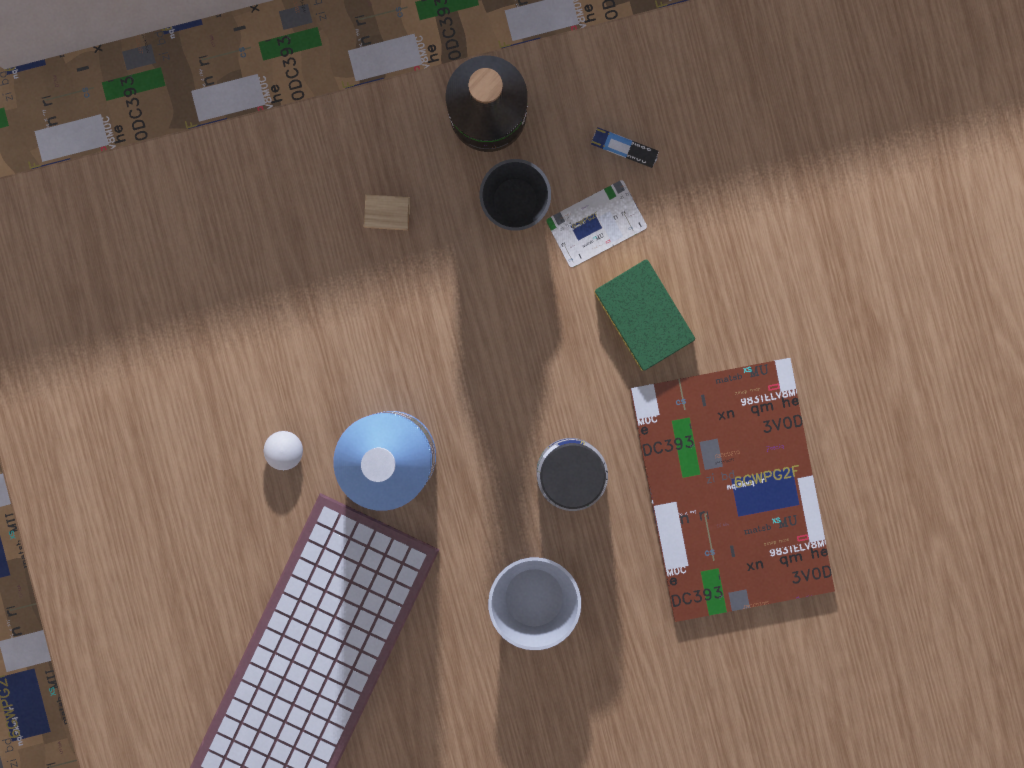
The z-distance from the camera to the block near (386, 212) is 3.01 m.
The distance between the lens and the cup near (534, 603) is 3.02 m.
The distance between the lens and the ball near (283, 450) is 2.99 m.
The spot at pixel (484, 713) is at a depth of 3.03 m.
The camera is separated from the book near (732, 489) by 3.01 m.
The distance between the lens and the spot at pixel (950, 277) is 3.03 m.
